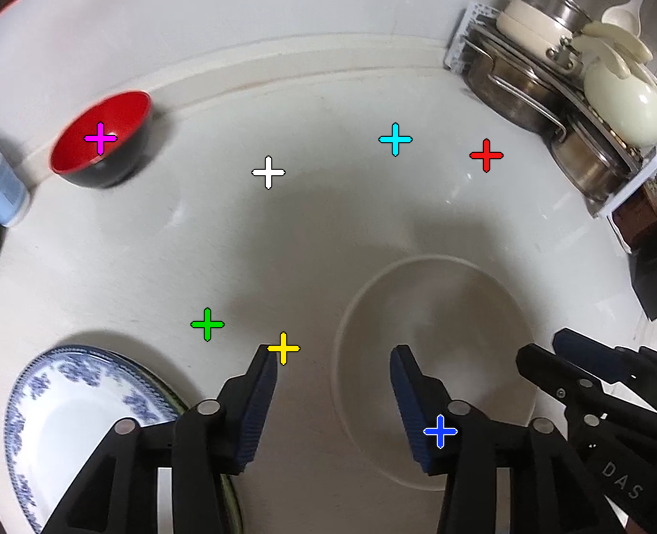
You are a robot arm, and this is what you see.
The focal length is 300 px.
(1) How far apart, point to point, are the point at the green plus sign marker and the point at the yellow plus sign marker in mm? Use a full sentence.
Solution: Measured in 3D, the distance from the point at the green plus sign marker to the point at the yellow plus sign marker is 57 mm.
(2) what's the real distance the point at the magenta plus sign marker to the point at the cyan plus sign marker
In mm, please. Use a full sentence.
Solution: The distance from the point at the magenta plus sign marker to the point at the cyan plus sign marker is 335 mm.
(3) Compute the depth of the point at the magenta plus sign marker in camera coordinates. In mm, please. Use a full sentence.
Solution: The distance from the camera to the point at the magenta plus sign marker is 230 mm.
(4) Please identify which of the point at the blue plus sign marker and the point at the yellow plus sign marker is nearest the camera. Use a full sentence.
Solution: For the point at the blue plus sign marker versus the point at the yellow plus sign marker, closer to the camera is the point at the blue plus sign marker.
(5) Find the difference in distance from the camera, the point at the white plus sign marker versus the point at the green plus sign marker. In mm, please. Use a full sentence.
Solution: The front-to-back separation from the point at the green plus sign marker back to the point at the white plus sign marker is 68 mm.
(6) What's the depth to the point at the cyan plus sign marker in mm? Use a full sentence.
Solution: The estimated depth of the point at the cyan plus sign marker from the camera is 309 mm.
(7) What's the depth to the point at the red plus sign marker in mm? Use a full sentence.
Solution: The point at the red plus sign marker sits 328 mm from the camera.
